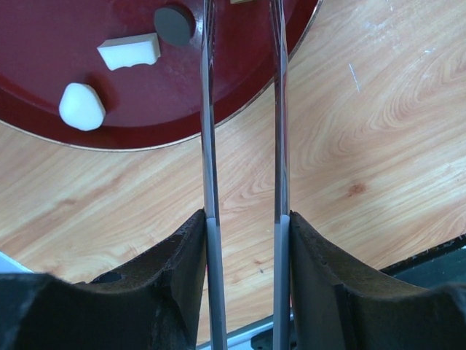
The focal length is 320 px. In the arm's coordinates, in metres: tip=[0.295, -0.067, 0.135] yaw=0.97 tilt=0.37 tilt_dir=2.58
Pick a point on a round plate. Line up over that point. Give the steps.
Round plate: at (17, 45)
Where the gripper would land: (251, 123)
Error right in the image ~ -0.168 m
Error up in the image ~ 0.058 m
Image right, in the arm's axes = (cos(yaw), sin(yaw)) = (cos(0.97), sin(0.97)) = (0.565, 0.825)
Image up, in the arm's axes = (-sin(yaw), cos(yaw)) = (-0.825, 0.565)
Move = error right * image right + error up * image up = -0.168 * (0.565, 0.825) + 0.058 * (-0.825, 0.565) = (-0.143, -0.106) m
New position = tip + move = (0.295, -0.067) + (-0.143, -0.106) = (0.152, -0.173) m
Length of the move = sqrt((-0.143)**2 + (-0.106)**2) = 0.178 m
Already lined up (within 0.02 m)? 0.178 >= 0.02, so no
